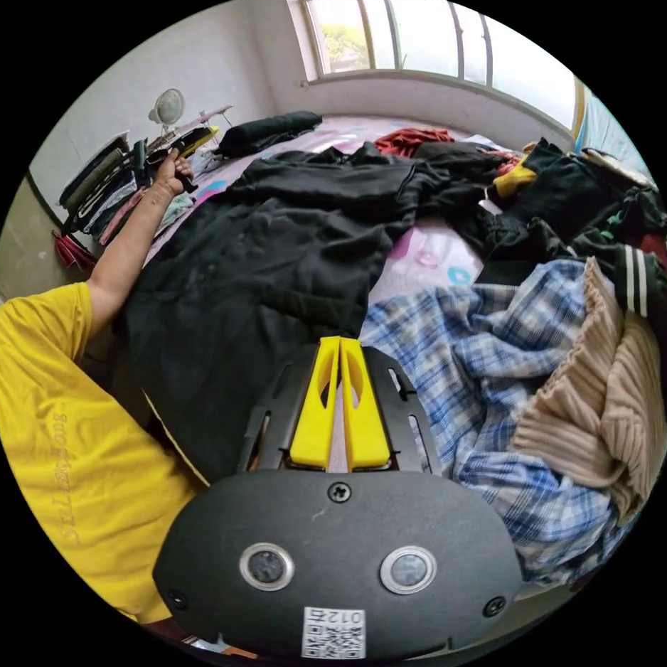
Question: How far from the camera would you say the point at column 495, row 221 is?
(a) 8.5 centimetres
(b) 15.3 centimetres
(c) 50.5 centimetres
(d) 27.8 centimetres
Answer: (d)

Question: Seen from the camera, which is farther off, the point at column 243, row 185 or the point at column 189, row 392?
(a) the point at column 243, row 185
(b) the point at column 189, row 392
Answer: (a)

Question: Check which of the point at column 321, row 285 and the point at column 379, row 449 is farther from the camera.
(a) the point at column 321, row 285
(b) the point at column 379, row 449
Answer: (a)

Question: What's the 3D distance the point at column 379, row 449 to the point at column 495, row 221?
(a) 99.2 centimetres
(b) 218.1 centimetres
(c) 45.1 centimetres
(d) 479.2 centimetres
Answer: (c)

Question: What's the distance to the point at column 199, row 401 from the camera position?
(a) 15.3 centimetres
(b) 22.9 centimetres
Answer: (b)

